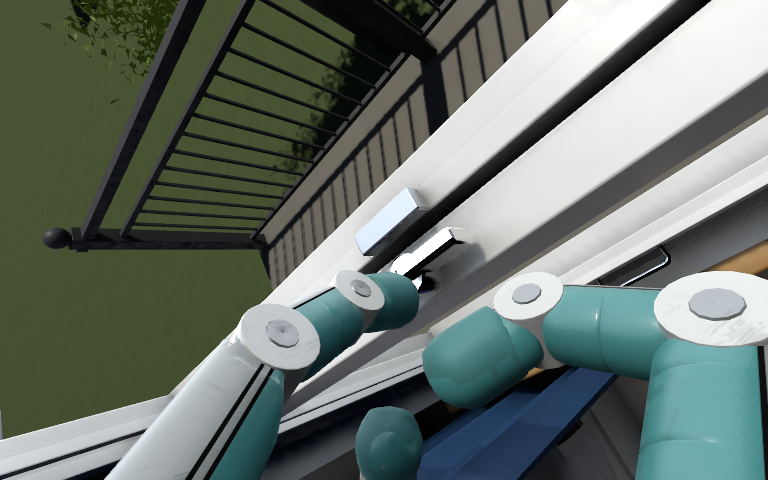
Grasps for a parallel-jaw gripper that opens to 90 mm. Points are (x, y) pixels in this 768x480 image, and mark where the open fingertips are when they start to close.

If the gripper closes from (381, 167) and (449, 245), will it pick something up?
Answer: No

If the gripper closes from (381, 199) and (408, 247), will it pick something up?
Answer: Yes

